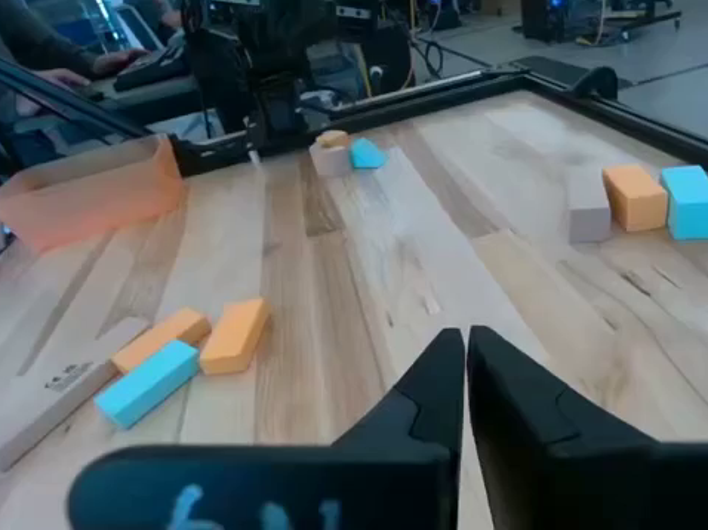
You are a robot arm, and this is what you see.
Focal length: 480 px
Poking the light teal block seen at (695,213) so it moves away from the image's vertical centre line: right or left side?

left

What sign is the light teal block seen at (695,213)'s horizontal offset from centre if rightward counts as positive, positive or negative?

positive

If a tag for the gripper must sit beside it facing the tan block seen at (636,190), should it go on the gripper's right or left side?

right

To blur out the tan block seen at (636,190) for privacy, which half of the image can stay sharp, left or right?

left

